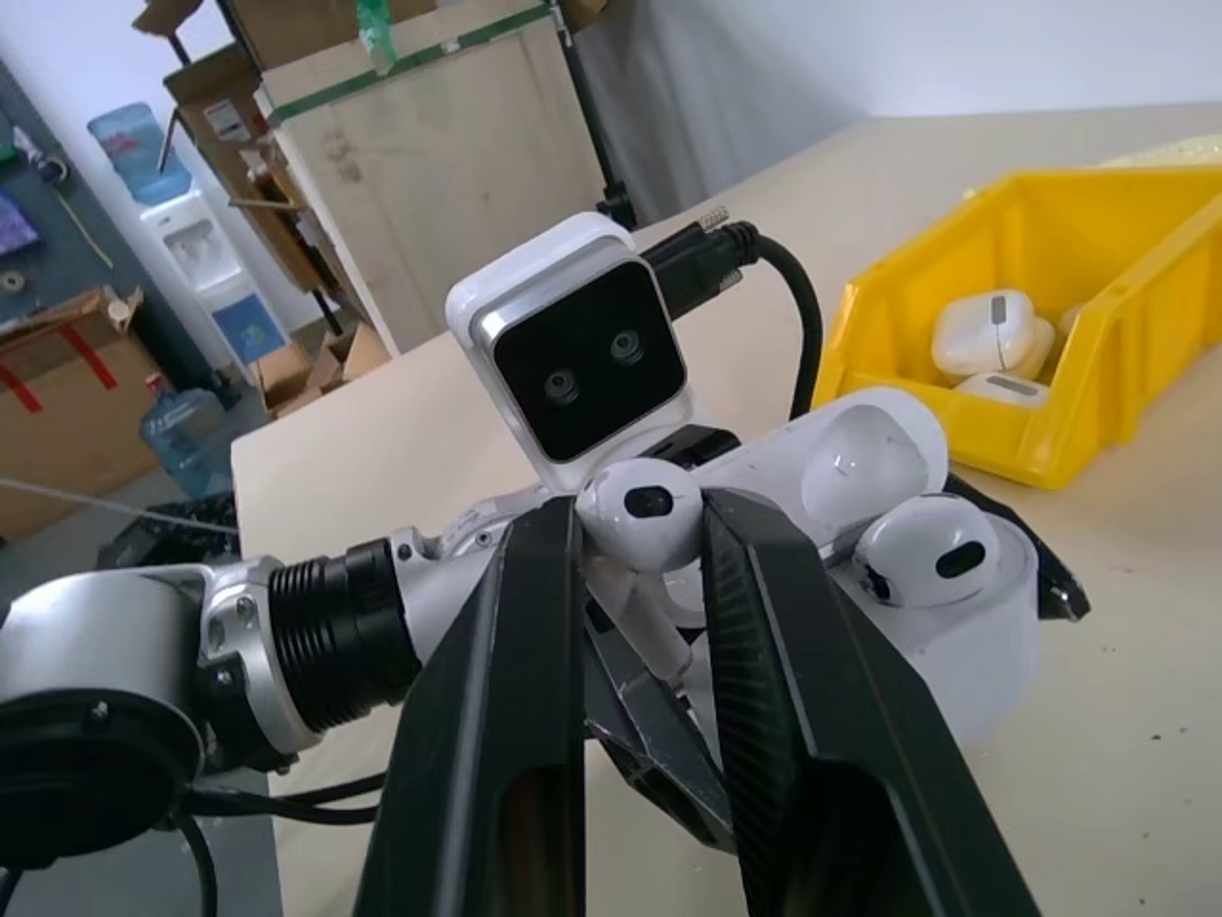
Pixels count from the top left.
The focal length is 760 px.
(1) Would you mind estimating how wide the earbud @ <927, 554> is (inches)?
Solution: Roughly 0.9 inches.
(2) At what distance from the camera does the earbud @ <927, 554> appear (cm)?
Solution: I'd estimate 12.0 centimetres.
